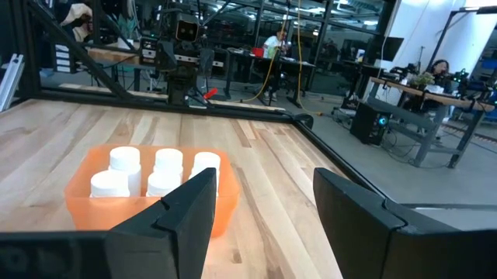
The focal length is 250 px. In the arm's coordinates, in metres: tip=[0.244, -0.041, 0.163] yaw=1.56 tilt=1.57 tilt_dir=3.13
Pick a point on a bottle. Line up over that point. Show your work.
Bottle: at (125, 154)
Where the gripper would land: below the image
Error right in the image ~ -0.137 m
Error up in the image ~ 0.165 m
Image right, in the arm's axes = (cos(yaw), sin(yaw)) = (cos(1.56), sin(1.56)) = (0.011, 1.000)
Image up, in the arm's axes = (-sin(yaw), cos(yaw)) = (-1.000, 0.011)
Move = error right * image right + error up * image up = -0.137 * (0.011, 1.000) + 0.165 * (-1.000, 0.011) = (-0.167, -0.135) m
New position = tip + move = (0.244, -0.041) + (-0.167, -0.135) = (0.077, -0.176) m
Distance to move = sqrt((-0.167)**2 + (-0.135)**2) = 0.215 m
Lined up before the move (within 0.02 m)? 0.215 >= 0.02, so no
